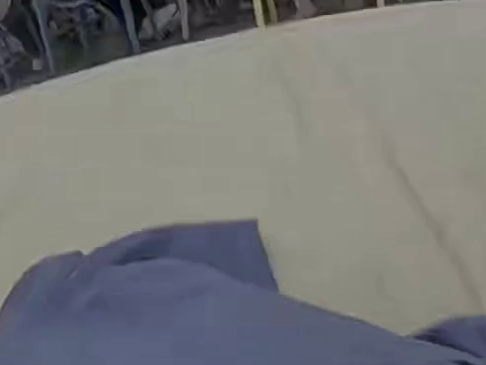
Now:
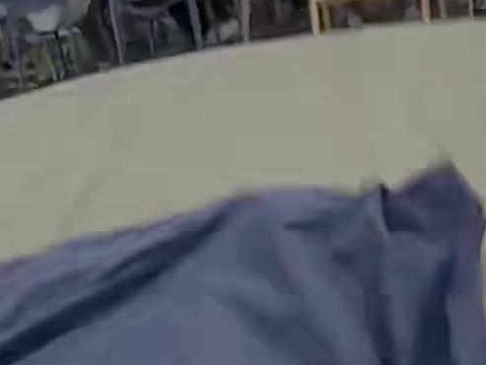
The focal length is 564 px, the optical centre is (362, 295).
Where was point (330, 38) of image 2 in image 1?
[279, 30]
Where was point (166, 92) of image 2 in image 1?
[59, 135]
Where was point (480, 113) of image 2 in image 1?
out of view
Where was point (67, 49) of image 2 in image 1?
out of view
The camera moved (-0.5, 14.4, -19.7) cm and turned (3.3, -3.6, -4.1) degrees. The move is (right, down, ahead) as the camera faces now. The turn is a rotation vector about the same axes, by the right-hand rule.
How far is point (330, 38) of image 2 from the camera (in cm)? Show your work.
Match in image 1: (279, 30)
Lens distortion: too large to triangulate
Estimated depth ≈ 101.0 cm
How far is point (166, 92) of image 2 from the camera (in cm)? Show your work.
Match in image 1: (59, 135)
Lens distortion: too large to triangulate
Estimated depth ≈ 85.4 cm
